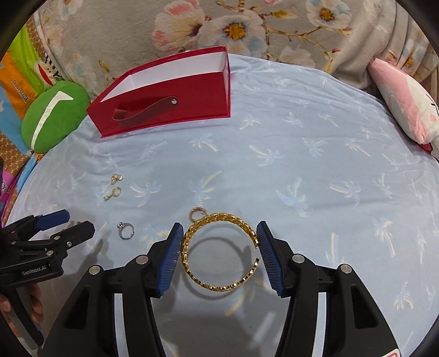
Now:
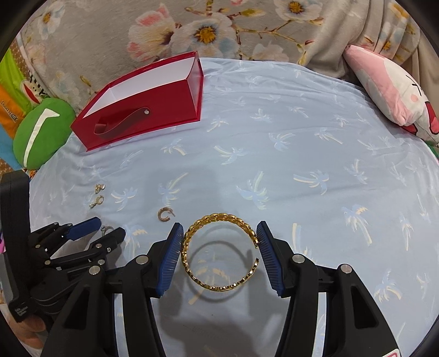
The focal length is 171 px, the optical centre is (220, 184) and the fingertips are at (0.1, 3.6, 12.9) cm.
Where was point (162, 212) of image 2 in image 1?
[194, 212]
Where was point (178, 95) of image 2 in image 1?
[208, 88]
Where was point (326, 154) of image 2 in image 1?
[356, 166]
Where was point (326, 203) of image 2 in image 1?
[359, 214]
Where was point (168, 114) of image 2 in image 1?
[196, 106]
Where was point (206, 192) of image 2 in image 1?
[243, 194]
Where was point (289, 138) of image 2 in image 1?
[323, 146]
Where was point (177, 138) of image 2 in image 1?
[206, 133]
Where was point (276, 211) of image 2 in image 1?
[315, 219]
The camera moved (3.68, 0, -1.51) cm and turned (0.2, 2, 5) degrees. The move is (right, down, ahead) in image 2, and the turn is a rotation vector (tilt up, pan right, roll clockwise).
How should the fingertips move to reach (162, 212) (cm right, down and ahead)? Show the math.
In image 1: (194, 212)
Lens distortion: too large to triangulate
Depth ~ 19.3 cm
Right of the camera ~ -6.9 cm
Down from the camera ~ 3.3 cm
Offset = (right, down, depth) - fingertips = (-6.9, 3.3, 19.3) - (0.1, 3.6, 12.9) = (-7.0, -0.3, 6.4) cm
Would the fingertips close on that exact spot? no
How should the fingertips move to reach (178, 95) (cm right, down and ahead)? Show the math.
In image 1: (208, 88)
Lens distortion: too large to triangulate
Depth ~ 26.9 cm
Right of the camera ~ -7.5 cm
Down from the camera ~ -16.0 cm
Offset = (right, down, depth) - fingertips = (-7.5, -16.0, 26.9) - (0.1, 3.6, 12.9) = (-7.6, -19.6, 14.0) cm
Would the fingertips close on that exact spot? no
